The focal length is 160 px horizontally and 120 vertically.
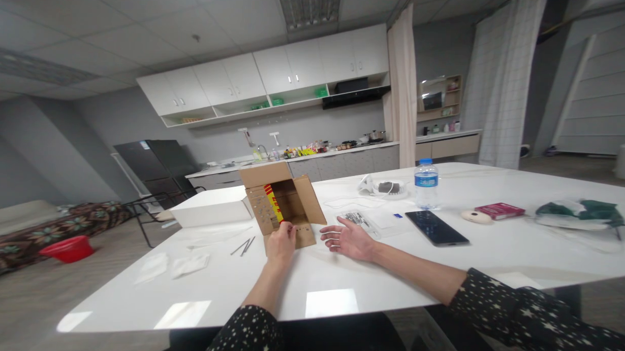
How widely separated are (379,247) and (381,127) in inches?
105.80

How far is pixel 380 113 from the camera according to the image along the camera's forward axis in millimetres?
2530

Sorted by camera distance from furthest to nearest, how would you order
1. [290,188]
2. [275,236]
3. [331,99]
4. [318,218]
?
[331,99] → [290,188] → [318,218] → [275,236]

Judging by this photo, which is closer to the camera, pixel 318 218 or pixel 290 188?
pixel 318 218

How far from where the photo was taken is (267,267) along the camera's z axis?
1.158 ft

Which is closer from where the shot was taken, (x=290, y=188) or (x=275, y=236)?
(x=275, y=236)

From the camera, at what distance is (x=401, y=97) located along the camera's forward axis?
1.94 m

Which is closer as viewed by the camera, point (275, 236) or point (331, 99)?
point (275, 236)

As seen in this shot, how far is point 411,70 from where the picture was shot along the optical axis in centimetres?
165.0

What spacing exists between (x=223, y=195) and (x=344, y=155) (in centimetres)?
185.4

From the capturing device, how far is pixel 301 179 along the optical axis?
0.47 m

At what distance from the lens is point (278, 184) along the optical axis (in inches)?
26.36

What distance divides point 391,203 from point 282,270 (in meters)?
0.48

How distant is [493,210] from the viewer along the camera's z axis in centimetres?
45.4

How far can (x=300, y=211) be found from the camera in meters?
0.62

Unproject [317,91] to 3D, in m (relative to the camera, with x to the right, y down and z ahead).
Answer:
(0.079, -1.560, 2.261)

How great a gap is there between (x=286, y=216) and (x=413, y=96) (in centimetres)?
219.3

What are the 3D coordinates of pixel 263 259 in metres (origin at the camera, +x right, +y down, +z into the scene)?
(-0.141, 0.325, 0.460)

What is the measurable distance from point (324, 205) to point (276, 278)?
0.44m

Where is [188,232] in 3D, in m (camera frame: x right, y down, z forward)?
(-0.548, 0.337, 0.711)

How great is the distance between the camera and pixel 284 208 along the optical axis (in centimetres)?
66.1

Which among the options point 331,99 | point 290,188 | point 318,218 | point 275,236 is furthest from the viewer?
point 331,99

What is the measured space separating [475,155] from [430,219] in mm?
3055
